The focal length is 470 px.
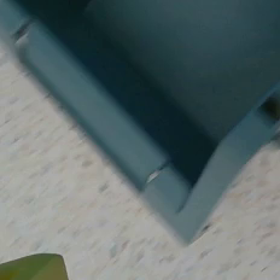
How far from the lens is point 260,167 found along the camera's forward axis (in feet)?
0.804

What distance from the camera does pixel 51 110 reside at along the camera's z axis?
29.4cm

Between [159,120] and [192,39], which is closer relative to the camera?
[159,120]

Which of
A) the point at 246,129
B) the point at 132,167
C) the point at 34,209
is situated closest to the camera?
the point at 246,129

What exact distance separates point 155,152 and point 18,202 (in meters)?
0.129

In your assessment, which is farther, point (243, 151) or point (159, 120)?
point (159, 120)

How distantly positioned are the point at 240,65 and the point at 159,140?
2.63 inches

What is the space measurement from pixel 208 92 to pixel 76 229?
0.111 meters

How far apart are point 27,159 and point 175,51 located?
0.368ft

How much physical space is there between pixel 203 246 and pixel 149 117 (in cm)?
8.2

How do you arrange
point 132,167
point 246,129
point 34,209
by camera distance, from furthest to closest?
point 34,209
point 132,167
point 246,129

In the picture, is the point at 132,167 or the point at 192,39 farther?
the point at 192,39

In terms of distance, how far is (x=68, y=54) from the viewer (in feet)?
0.731

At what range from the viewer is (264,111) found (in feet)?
0.426

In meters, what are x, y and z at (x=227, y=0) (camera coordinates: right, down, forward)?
(0.047, -0.075, 0.247)

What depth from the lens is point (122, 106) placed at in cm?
21.5

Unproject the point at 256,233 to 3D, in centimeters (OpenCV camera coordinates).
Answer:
(6.1, 4.9, 24.6)

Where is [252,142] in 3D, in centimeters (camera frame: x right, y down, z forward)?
(3.2, 0.1, 13.2)

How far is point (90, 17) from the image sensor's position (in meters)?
0.279

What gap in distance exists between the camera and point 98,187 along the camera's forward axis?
283 mm

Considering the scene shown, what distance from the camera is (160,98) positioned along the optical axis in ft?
0.839

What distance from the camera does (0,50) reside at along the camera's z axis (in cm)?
30.7
